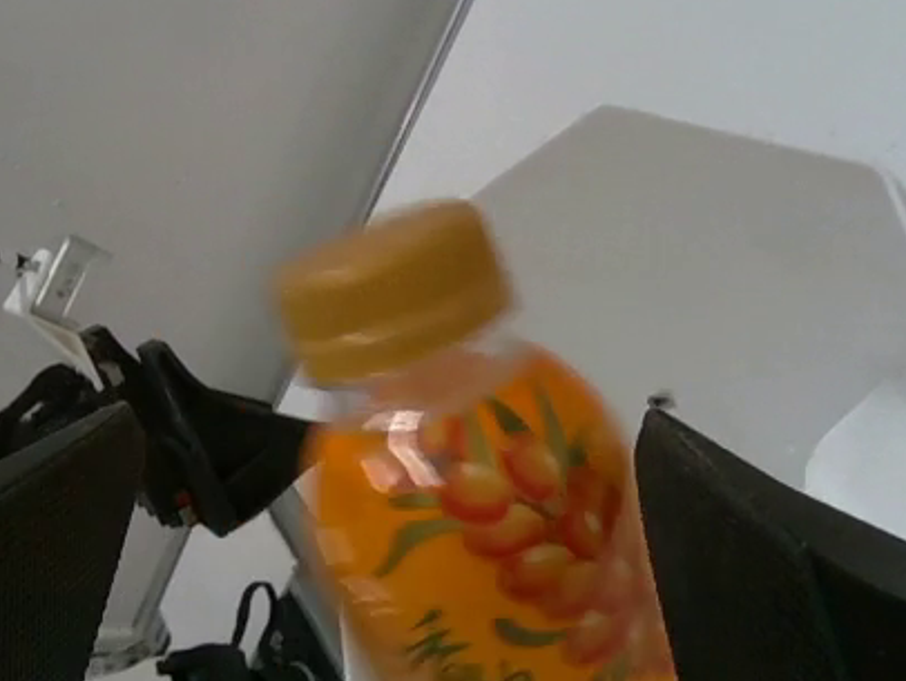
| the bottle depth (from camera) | 6 inches |
